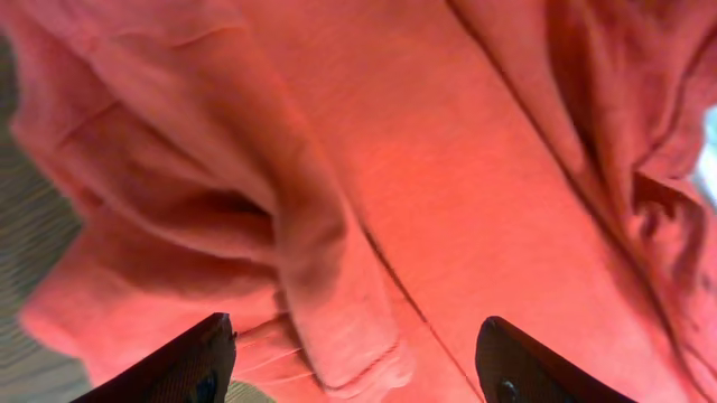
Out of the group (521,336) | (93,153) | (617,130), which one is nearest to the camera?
(521,336)

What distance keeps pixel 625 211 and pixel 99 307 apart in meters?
0.216

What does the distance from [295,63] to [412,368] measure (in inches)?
5.42

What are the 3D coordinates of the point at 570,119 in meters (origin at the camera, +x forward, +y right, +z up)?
(0.151, 0.090, 0.034)

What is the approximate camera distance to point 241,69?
127 mm

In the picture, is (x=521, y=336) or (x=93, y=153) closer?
(x=521, y=336)

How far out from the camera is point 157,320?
138mm

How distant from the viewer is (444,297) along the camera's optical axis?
15.8cm

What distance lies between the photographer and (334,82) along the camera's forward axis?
0.136 m

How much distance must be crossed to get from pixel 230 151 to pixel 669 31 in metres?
0.177

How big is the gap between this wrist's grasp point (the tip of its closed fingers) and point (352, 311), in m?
0.046

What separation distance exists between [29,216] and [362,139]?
134 mm

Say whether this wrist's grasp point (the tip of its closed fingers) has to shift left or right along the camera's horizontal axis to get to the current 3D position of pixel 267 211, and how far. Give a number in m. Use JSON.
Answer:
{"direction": "left", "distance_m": 0.032}

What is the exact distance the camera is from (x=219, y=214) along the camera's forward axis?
0.438 feet

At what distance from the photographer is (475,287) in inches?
6.28

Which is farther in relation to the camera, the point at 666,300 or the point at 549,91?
the point at 666,300

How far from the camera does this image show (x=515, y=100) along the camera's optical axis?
14.6cm

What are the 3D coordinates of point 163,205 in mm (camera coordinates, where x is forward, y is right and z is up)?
(131, -70, -2)

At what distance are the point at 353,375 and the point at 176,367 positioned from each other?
97 millimetres

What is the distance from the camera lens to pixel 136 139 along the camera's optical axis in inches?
5.02

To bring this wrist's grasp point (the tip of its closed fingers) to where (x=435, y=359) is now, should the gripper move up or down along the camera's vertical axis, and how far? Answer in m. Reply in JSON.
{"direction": "down", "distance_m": 0.037}

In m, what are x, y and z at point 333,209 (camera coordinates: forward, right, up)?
(0.134, -0.008, -0.004)

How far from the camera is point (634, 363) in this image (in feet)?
0.580

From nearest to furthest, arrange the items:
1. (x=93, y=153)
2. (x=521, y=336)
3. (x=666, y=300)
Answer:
(x=521, y=336) → (x=93, y=153) → (x=666, y=300)

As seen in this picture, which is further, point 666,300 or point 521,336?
point 666,300

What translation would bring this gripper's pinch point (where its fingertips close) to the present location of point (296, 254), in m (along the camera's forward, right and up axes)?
(0.038, -0.021, 0.015)

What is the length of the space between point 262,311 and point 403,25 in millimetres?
123
